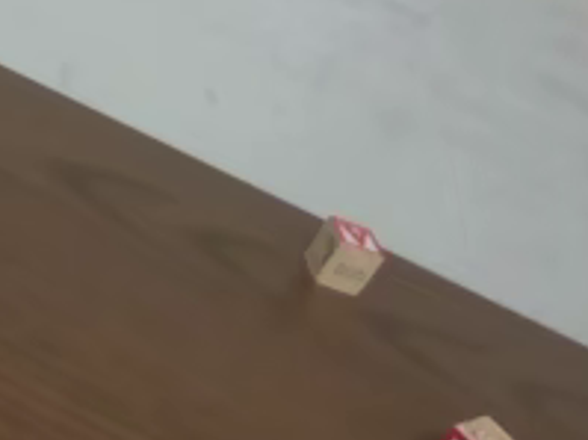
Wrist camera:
Input: Relative to the camera, is the red-lettered cube located at (350, 255) farther off than the spot at (57, 326)?
Output: yes
Input: Can you tell how far the spot at (486, 190) is from the camera, in cm?
Output: 62.6 cm
Input: How far into the scene is the spot at (166, 282), counting from the camera, in cm?
Output: 47.1 cm
Input: How much is the distance from the spot at (166, 282) to the red-lettered cube located at (350, 255), in cm?
Output: 12.1 cm
Input: depth from camera for the spot at (140, 13)
In cm, please.
Output: 56.5 cm
Input: Range to the spot at (559, 72), in cm?
Output: 59.8 cm
Input: What is the distance between the camera and the spot at (288, 54), in cm?
Output: 58.2 cm
